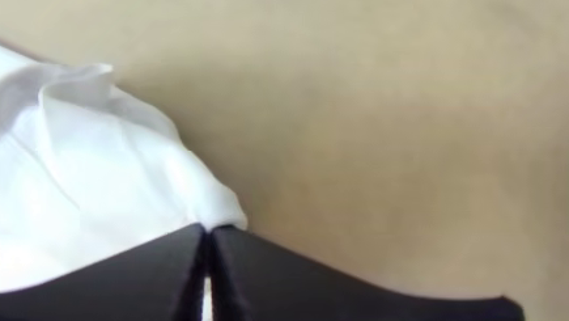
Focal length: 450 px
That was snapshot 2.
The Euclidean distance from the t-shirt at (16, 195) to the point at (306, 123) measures 15.0 centimeters.
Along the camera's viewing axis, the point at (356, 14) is 20.4 centimeters out.
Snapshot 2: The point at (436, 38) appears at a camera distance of 19.5 centimeters.
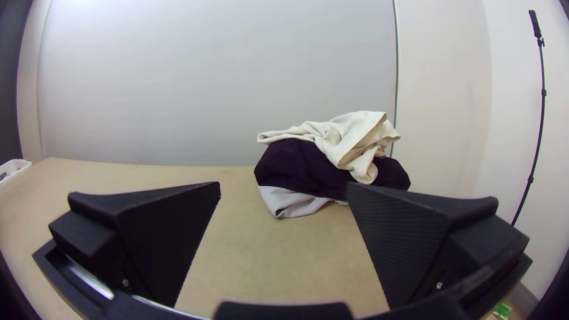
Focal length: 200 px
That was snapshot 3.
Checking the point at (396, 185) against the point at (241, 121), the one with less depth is the point at (396, 185).
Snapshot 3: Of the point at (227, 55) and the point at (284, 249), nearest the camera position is the point at (284, 249).
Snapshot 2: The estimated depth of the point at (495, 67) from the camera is 18.8 centimeters.
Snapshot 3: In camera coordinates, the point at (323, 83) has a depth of 66.1 centimeters.
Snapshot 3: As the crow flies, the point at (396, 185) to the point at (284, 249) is 22.8 centimeters.
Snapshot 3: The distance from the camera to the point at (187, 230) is 6.9 centimeters.
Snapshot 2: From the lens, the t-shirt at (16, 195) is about 20.0 centimeters away.
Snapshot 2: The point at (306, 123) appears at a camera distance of 20.4 centimeters.
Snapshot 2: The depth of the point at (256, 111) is 21.0 centimeters.
